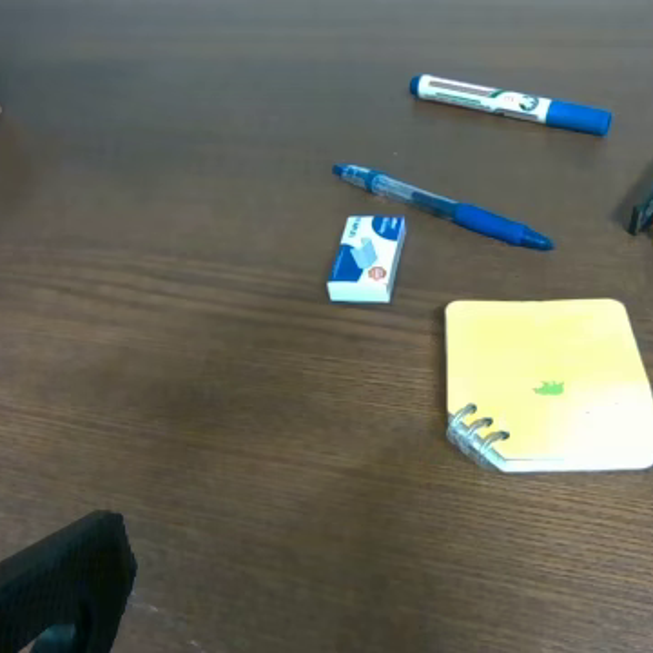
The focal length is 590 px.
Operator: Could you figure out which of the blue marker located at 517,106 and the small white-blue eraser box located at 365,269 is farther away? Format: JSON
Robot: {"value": "blue marker"}
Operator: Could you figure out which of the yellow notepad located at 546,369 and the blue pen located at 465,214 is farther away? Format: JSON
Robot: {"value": "blue pen"}
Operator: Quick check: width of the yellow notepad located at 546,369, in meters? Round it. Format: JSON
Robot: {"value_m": 0.08}
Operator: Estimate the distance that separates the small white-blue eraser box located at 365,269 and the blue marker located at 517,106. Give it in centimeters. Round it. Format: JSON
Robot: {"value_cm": 18}
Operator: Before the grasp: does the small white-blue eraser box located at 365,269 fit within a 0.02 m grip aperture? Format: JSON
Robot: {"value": false}
